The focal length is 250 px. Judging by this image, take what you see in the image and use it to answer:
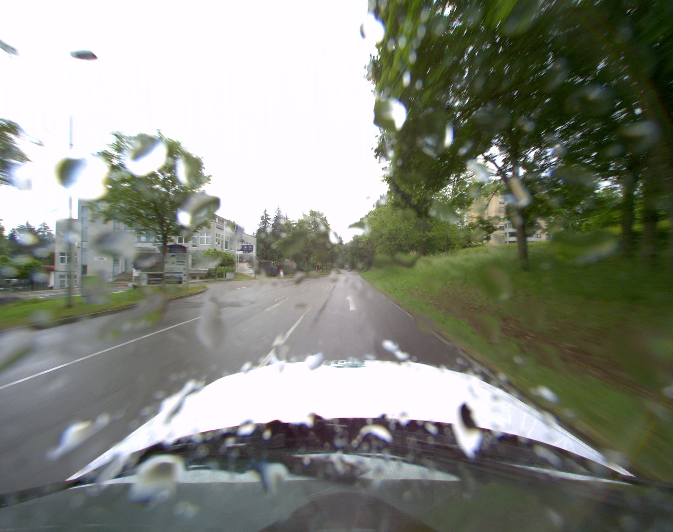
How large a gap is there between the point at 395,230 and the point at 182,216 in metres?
25.3

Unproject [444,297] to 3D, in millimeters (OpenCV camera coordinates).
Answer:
(4690, 1477, 11441)

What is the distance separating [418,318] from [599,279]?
474 centimetres

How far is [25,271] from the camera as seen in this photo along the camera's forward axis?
110 feet

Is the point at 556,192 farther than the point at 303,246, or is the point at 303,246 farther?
the point at 303,246

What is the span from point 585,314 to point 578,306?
1.54 feet

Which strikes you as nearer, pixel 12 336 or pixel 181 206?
pixel 12 336

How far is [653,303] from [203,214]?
1642 cm

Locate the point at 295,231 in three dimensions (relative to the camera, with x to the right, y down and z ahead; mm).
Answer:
(-7576, -5399, 41310)

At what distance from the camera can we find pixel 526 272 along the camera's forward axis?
10.8m

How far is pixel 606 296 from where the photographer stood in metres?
5.67

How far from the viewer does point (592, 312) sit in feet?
17.6

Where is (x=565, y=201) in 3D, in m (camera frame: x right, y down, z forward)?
(13.04, -3.64, 14.67)

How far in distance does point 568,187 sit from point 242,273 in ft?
131

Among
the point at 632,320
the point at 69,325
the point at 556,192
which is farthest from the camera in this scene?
the point at 556,192

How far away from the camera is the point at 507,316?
7.16 metres

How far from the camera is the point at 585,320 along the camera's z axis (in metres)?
5.29

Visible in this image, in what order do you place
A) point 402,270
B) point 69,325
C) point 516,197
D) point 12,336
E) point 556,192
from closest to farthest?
point 12,336 < point 69,325 < point 516,197 < point 556,192 < point 402,270

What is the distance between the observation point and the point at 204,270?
42.2m

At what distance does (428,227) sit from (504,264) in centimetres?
2138

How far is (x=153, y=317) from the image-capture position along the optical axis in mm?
7886

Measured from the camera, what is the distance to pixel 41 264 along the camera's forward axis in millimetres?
35252

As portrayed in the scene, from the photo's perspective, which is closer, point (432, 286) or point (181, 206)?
point (181, 206)
